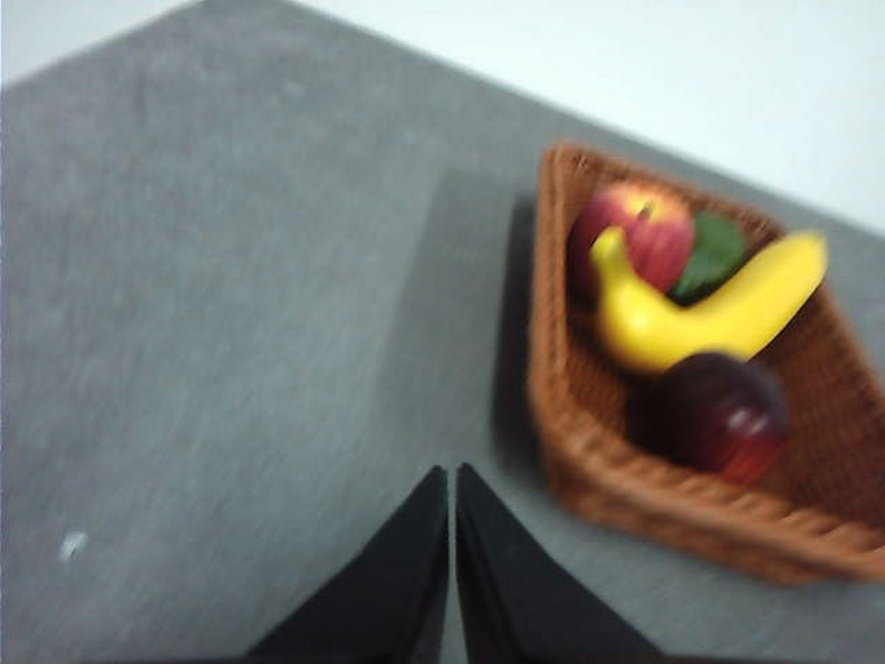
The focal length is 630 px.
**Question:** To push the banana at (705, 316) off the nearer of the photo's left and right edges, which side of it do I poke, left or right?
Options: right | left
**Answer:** left

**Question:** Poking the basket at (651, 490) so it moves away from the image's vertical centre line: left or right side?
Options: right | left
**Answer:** left

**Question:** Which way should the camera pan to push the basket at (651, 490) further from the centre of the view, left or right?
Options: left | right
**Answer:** left

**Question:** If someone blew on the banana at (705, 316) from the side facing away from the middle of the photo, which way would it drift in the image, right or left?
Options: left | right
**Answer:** left

